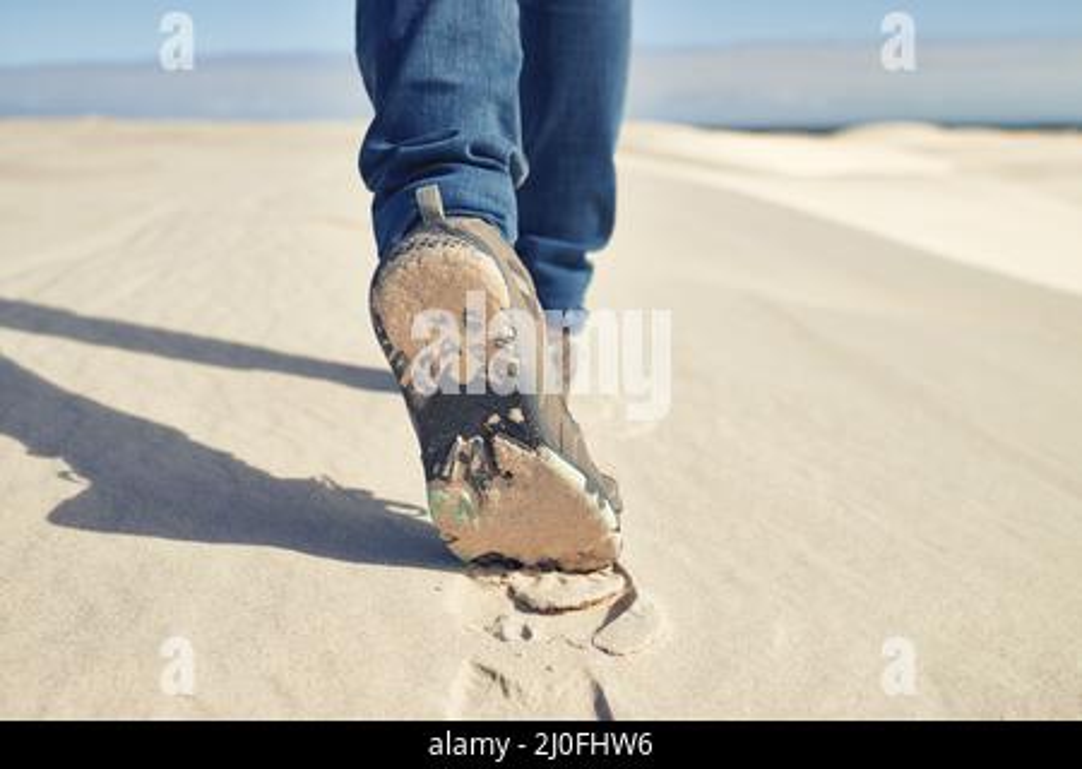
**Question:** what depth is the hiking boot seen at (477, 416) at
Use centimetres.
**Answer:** The depth is 114.8 cm.

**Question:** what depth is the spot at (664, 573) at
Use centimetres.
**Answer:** The depth is 124.1 cm.

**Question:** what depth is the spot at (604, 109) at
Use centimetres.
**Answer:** The depth is 143.8 cm.

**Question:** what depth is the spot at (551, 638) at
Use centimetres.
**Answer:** The depth is 112.4 cm.

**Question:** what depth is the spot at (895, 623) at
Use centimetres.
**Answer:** The depth is 117.1 cm.

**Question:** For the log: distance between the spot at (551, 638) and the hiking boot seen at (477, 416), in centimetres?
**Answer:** About 15.7 cm apart.

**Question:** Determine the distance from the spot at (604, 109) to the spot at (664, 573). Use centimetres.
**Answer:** Looks like 42.3 cm.

